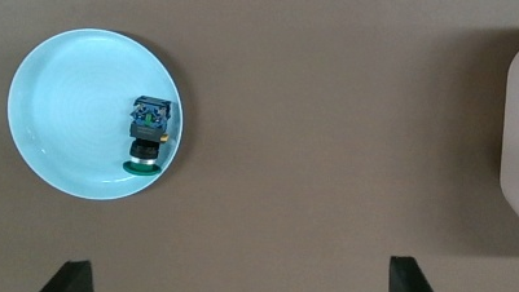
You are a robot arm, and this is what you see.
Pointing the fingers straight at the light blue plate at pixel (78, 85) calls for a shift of 202mm to the left and 21mm up.
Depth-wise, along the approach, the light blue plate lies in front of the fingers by 375mm.
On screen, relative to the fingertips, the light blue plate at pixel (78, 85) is higher.
